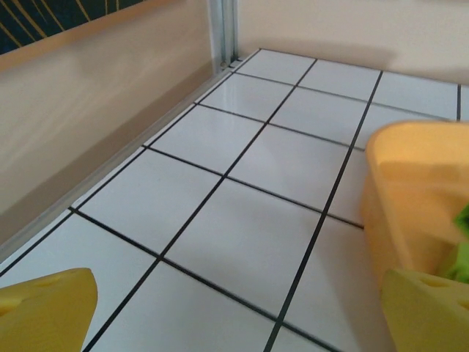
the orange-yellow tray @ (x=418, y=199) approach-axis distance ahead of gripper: 5.8 inches
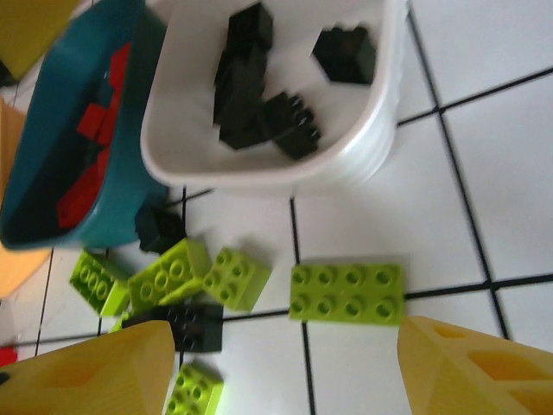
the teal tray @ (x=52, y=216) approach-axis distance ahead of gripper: 9.1 inches
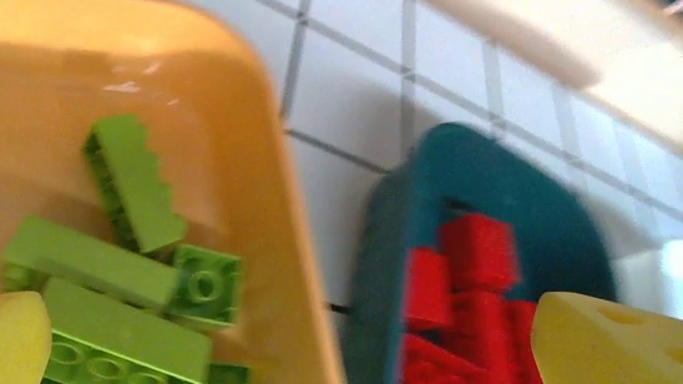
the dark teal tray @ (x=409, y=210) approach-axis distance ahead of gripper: 5.2 inches
